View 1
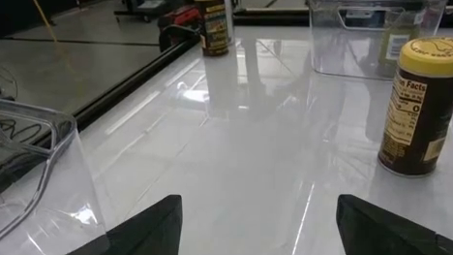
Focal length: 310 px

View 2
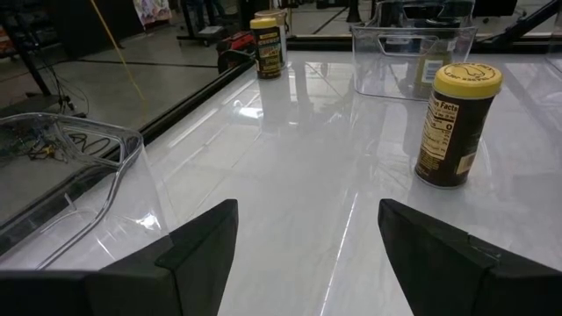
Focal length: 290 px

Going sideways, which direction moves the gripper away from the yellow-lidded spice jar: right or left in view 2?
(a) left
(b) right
(a) left
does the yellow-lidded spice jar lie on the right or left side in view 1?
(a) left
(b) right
(b) right
